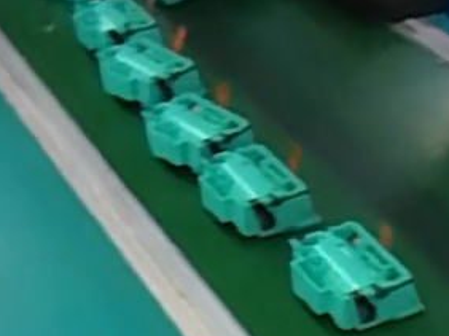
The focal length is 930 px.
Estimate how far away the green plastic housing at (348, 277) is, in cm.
64.9
